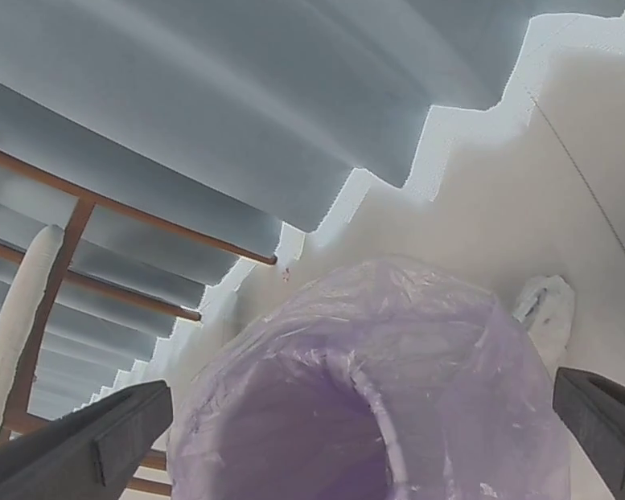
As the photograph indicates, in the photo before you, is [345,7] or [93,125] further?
[93,125]

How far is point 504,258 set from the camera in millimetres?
446

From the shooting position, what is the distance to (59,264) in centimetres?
65.1

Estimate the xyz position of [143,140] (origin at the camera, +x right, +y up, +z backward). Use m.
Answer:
(-0.241, 0.148, -0.556)

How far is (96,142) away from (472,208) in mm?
582

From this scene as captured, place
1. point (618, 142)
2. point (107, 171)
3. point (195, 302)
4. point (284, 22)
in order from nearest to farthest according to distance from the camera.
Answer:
point (618, 142), point (284, 22), point (107, 171), point (195, 302)

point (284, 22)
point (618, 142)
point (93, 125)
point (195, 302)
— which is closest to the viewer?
point (618, 142)

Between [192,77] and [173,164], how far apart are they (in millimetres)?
129

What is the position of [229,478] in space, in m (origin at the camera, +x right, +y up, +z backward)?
(-0.071, -0.189, -0.329)

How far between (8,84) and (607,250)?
73.0 cm

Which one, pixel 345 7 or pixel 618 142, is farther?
pixel 345 7

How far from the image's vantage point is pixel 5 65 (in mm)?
440

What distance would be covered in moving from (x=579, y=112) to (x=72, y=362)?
1.46 meters

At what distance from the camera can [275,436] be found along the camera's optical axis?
1.076 ft

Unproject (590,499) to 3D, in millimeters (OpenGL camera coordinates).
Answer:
(237, -235, -298)

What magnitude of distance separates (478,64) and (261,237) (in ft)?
1.68

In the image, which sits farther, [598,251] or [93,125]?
[93,125]

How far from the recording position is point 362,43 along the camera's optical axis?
0.48 meters

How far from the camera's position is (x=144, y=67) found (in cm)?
51.4

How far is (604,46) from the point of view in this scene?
381mm

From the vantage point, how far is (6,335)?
459 mm

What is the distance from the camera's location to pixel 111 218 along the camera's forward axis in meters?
0.79

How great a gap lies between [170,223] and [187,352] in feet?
1.46
